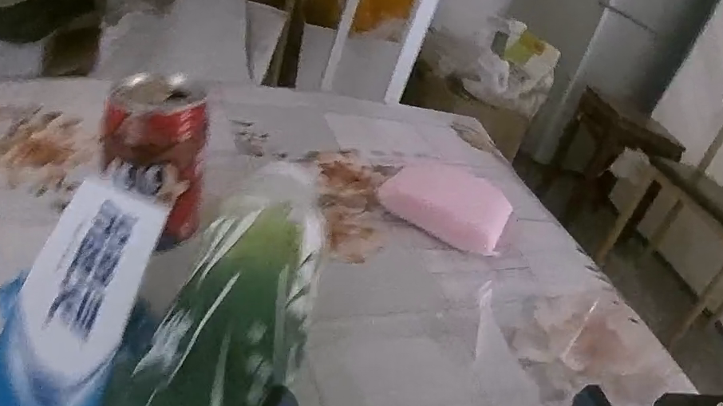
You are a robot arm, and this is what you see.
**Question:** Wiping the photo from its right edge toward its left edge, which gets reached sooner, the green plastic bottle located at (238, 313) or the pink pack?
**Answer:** the pink pack

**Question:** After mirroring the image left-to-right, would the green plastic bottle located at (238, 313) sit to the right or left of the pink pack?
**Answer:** right

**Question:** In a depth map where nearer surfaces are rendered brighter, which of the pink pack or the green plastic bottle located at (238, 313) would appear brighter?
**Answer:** the green plastic bottle

